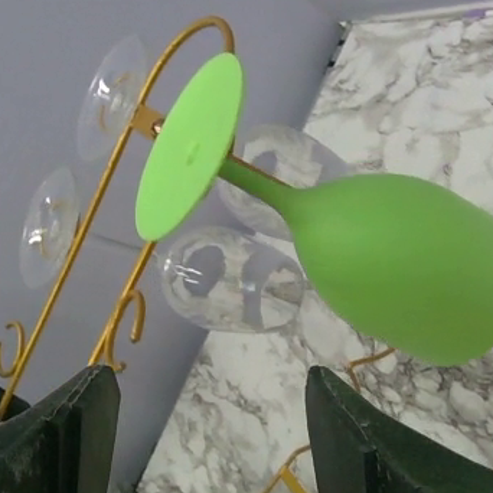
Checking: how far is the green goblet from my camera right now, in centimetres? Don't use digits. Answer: twenty-three centimetres
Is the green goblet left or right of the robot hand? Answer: right
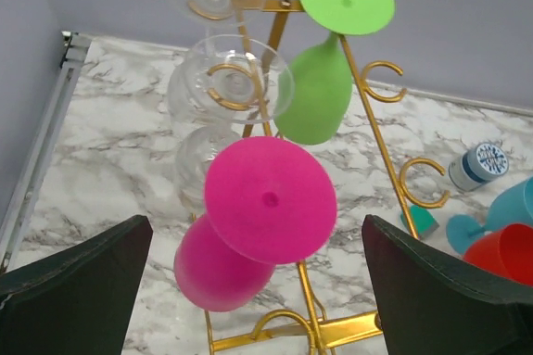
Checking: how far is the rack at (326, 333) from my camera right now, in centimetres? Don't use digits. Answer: eighteen centimetres
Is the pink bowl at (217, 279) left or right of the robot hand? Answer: left
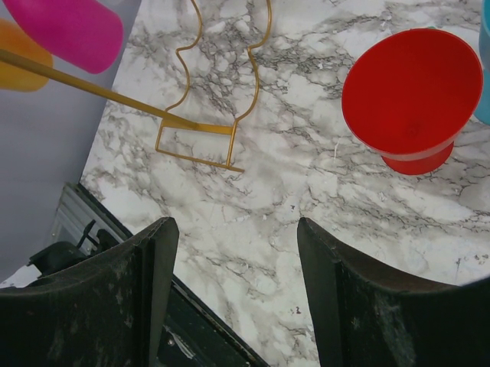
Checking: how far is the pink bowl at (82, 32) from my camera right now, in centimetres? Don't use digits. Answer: thirty-three centimetres
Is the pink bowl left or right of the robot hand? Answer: left
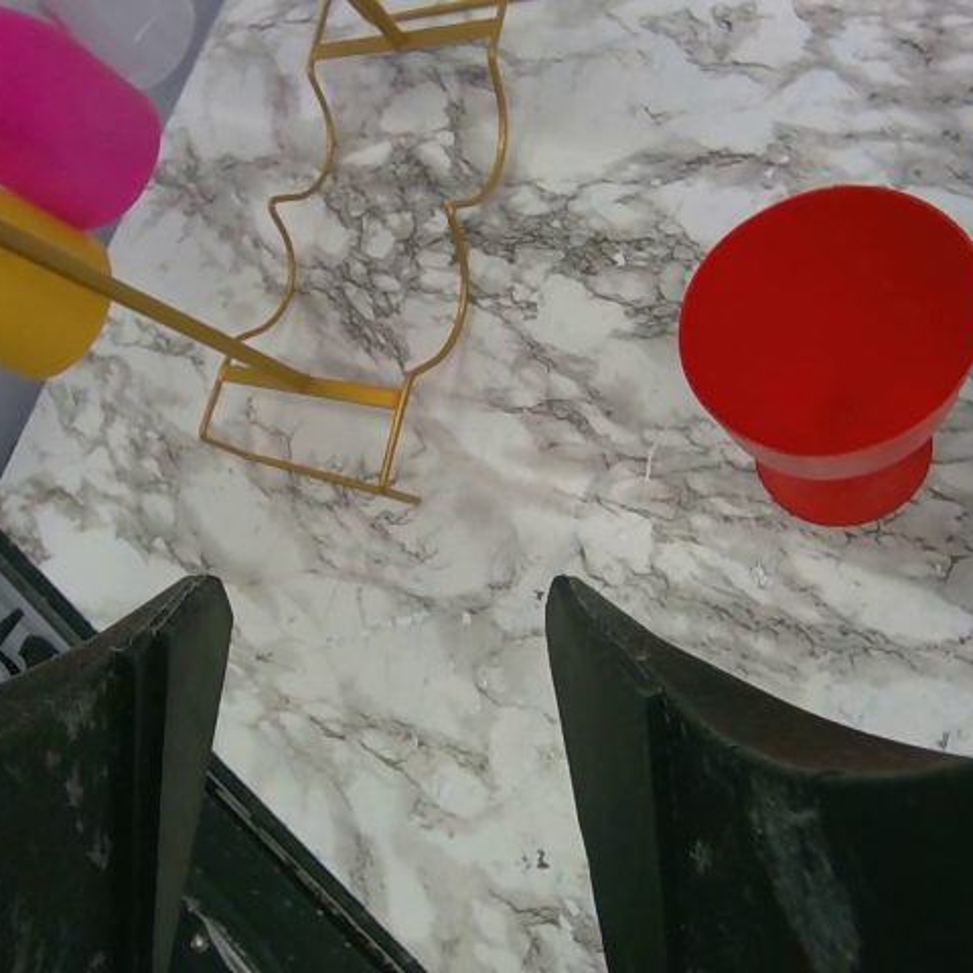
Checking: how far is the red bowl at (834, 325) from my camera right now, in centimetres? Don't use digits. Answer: twenty-six centimetres
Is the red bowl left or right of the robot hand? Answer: right
